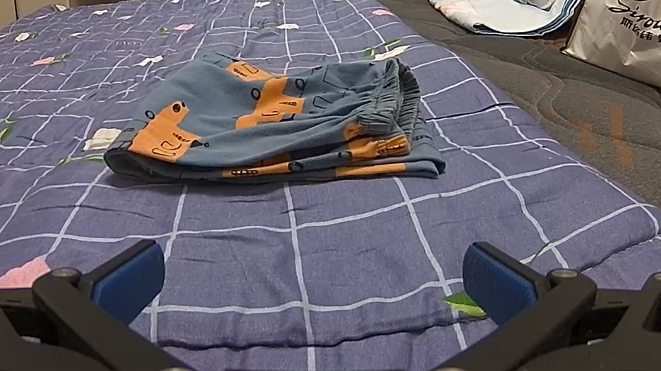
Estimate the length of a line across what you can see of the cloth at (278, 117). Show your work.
Physical size ≈ 20.6 cm
Edge pixels: (140, 117), (419, 117)
Apparent size = 419 - 140 = 279 px
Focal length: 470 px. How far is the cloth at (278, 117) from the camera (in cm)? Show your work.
Distance from the camera = focal length · physical size / apparent size = 470 · 20.6 / 279 = 34.7 cm
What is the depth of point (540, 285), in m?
0.087
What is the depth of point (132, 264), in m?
0.102
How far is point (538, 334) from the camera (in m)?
0.064
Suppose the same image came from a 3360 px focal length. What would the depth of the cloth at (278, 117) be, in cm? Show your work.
Distance from the camera = focal length · physical size / apparent size = 3360 · 20.6 / 279 = 248.1 cm
